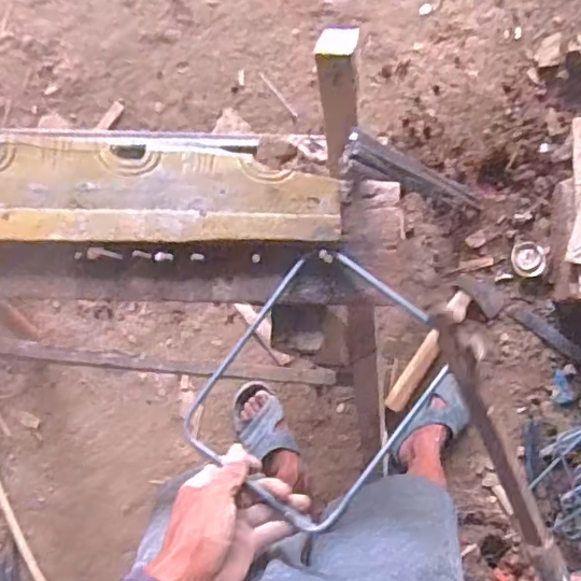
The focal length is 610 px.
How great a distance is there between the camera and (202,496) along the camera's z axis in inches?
18.33

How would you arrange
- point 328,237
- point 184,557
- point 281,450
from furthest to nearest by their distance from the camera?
1. point 281,450
2. point 328,237
3. point 184,557

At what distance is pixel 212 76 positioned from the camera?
137.0cm

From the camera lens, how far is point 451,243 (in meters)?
1.353

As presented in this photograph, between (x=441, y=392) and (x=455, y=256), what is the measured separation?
317 millimetres

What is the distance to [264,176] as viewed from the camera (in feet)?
1.916

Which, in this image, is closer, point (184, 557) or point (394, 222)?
point (184, 557)

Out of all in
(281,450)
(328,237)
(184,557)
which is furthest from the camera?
(281,450)

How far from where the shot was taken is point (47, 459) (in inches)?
57.83

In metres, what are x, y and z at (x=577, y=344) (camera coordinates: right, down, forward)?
(0.677, 0.129, 1.353)

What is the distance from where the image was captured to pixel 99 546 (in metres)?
1.430

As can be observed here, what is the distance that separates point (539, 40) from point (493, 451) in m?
0.929

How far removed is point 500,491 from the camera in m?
1.393

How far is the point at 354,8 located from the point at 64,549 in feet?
4.554

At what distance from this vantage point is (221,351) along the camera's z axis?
1382 mm

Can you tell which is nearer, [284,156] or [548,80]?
[284,156]

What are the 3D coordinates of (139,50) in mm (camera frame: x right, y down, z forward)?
(-296, -474, 1389)

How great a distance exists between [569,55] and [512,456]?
0.912 m

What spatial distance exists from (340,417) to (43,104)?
2.985 ft

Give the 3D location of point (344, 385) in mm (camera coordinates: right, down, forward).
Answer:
(129, 224, 1370)

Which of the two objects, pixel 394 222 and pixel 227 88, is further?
pixel 227 88

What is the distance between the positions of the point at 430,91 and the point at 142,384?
90.5cm

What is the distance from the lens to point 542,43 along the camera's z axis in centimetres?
135.8
